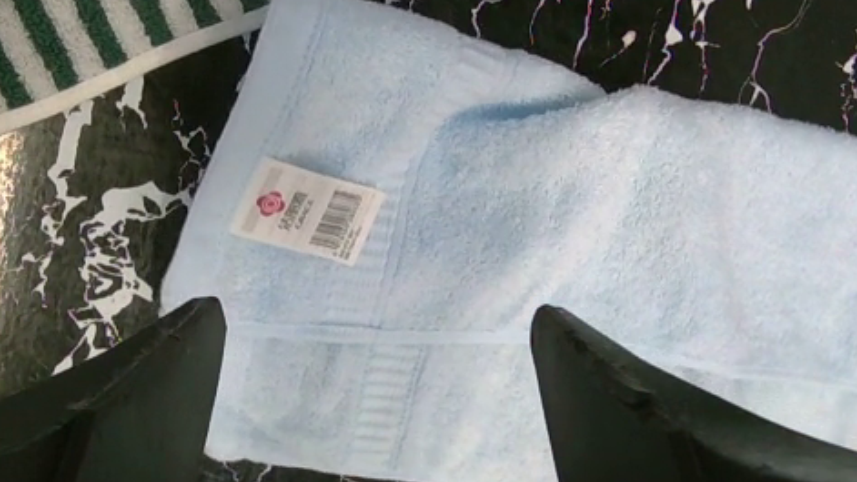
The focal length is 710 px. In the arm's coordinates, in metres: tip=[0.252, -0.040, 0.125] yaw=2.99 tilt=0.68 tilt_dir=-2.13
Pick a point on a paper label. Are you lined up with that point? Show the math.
Paper label: pixel (306, 208)
Where the gripper would land if it went straight down: (292, 215)
Offset right in the image ~ 0.005 m
Offset up in the image ~ 0.003 m
Image right, in the arm's axes = (cos(yaw), sin(yaw)) = (cos(2.99), sin(2.99)) = (-0.989, 0.151)
Image up, in the arm's axes = (-sin(yaw), cos(yaw)) = (-0.151, -0.989)
Move = offset right * image right + offset up * image up = 0.005 * (-0.989, 0.151) + 0.003 * (-0.151, -0.989) = (-0.005, -0.002) m
New position = tip + move = (0.252, -0.040) + (-0.005, -0.002) = (0.247, -0.042) m
Distance to move = sqrt((-0.005)**2 + (-0.002)**2) = 0.005 m
Lined up (within 0.02 m)? 0.005 < 0.02, so yes
